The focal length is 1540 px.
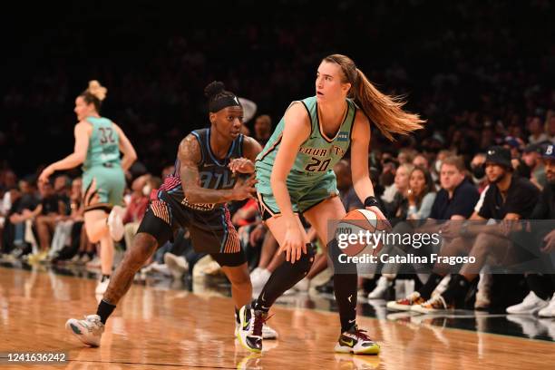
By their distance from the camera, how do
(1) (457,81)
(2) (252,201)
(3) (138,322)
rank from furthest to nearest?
(1) (457,81) → (2) (252,201) → (3) (138,322)

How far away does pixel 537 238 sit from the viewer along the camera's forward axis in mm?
12141

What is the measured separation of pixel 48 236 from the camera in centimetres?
2399

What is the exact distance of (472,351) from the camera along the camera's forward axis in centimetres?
901

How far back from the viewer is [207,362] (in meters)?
8.12

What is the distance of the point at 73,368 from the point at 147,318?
12.3 ft

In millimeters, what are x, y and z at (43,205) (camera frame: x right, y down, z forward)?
(-3684, 321, 24188)

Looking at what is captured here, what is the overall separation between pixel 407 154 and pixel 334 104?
7.71 m

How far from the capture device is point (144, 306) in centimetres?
1303

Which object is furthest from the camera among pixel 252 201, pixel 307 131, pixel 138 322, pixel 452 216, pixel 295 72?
pixel 295 72

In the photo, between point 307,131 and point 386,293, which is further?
point 386,293

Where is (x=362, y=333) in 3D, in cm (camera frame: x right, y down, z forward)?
(48, 84, 874)

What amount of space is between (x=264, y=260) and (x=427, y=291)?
3.29 metres

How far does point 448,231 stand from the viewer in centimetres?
1301

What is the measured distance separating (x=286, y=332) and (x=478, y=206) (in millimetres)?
3384

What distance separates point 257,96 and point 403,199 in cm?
1359

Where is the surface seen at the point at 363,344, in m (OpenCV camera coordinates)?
(0.48, 0.89, 8.61)

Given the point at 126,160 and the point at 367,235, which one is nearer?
the point at 367,235

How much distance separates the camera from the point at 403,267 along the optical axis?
13755 millimetres

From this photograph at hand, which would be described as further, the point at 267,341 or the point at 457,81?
the point at 457,81

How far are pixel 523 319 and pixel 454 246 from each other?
1.30m

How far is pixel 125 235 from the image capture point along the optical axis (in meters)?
20.0

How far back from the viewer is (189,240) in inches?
737
